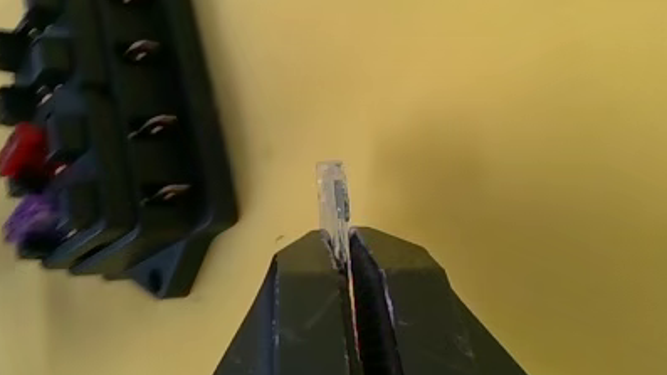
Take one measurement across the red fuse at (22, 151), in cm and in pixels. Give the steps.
Physical size ≈ 1.2 cm
Endpoints: (22, 123), (22, 179)
Apparent size = 179 - 123 = 56 px
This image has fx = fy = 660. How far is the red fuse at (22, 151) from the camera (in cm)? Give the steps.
Distance from the camera = focal length · physical size / apparent size = 660 · 1.2 / 56 = 14.1 cm
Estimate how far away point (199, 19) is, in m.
0.15
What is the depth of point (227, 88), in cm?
14.6
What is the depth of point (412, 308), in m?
0.07
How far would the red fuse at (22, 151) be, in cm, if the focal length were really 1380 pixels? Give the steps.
Distance from the camera = focal length · physical size / apparent size = 1380 · 1.2 / 56 = 29.6 cm
